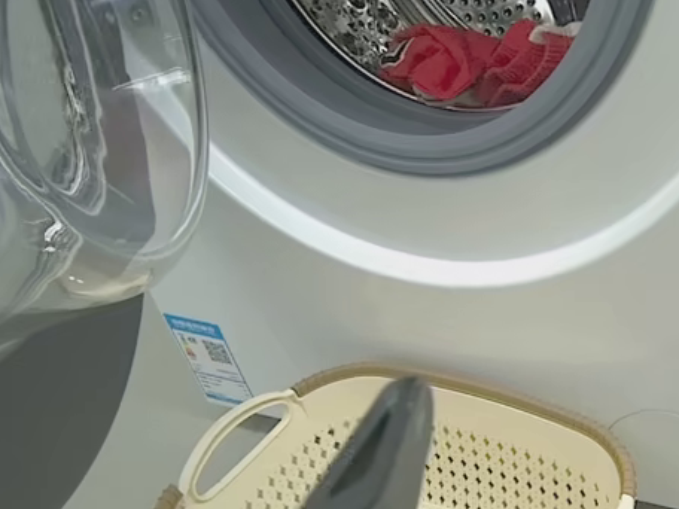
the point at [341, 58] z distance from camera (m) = 0.546
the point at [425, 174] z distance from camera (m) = 0.471
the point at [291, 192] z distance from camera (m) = 0.539
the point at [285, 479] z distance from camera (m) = 0.540
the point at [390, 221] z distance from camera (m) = 0.504
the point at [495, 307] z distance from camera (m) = 0.472
